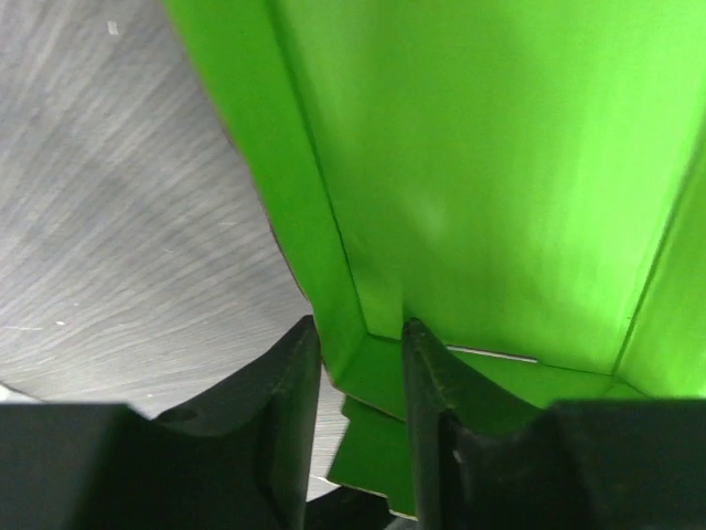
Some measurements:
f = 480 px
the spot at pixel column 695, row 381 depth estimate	114 mm.
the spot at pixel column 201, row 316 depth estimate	195 mm.
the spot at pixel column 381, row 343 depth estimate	155 mm.
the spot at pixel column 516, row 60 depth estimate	81 mm.
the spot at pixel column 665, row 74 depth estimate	75 mm.
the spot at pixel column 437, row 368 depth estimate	100 mm.
